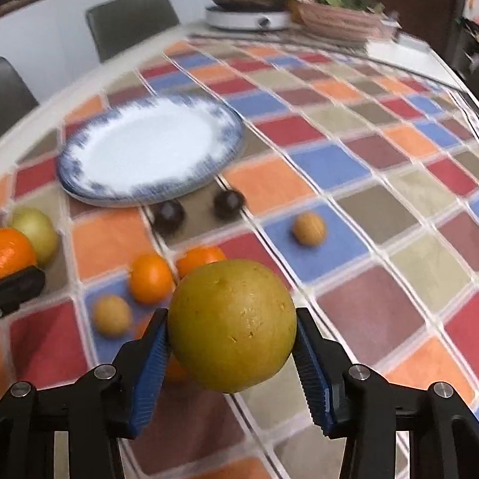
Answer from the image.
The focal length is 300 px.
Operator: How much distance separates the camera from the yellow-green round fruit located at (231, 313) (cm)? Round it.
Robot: 9 cm
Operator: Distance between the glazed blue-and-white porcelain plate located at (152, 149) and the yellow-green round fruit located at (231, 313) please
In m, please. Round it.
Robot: 0.27 m
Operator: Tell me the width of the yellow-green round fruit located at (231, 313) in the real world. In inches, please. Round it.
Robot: 2 in
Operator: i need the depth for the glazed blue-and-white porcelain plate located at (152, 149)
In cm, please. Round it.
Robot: 32 cm
